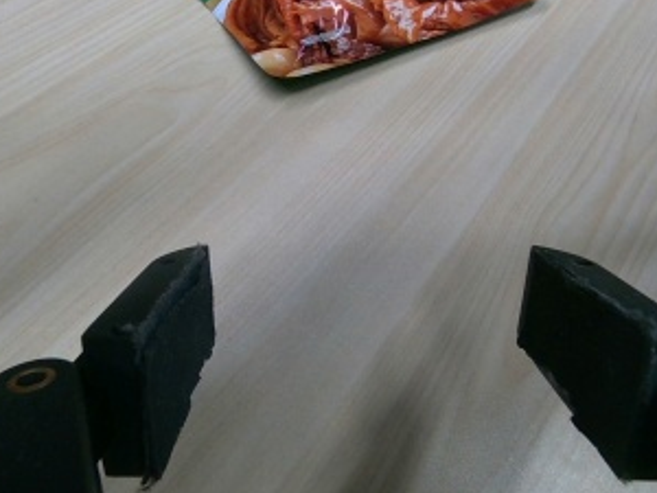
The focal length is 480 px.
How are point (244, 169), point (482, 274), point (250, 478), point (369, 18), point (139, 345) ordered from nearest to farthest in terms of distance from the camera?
point (139, 345) < point (250, 478) < point (482, 274) < point (244, 169) < point (369, 18)

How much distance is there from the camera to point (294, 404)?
5.35 inches

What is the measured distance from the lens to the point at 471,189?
181mm

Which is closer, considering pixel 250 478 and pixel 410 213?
pixel 250 478

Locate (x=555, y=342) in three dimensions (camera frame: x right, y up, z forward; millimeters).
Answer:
(41, -18, 87)

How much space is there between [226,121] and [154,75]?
0.153 ft

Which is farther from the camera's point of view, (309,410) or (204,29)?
(204,29)

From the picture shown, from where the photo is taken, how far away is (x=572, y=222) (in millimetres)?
174

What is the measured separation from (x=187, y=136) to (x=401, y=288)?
0.107 metres

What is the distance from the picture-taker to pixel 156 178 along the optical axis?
0.180 m

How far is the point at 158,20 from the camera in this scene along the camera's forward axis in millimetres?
236

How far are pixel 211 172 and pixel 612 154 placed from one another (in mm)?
161

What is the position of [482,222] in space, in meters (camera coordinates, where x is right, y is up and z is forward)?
(0.056, 0.009, 0.173)

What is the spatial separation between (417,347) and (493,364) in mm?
23

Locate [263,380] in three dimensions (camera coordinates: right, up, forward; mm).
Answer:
(-19, -39, 140)

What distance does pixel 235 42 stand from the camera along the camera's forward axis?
0.746 ft

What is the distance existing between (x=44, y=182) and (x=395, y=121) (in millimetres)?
141

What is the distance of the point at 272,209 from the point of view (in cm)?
17.4

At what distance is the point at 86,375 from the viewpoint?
0.222 ft

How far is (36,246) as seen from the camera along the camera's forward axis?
0.535 ft

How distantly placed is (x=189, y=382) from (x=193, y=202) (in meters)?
0.102

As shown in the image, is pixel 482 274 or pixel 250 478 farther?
pixel 482 274

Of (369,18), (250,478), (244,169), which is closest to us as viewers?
(250,478)
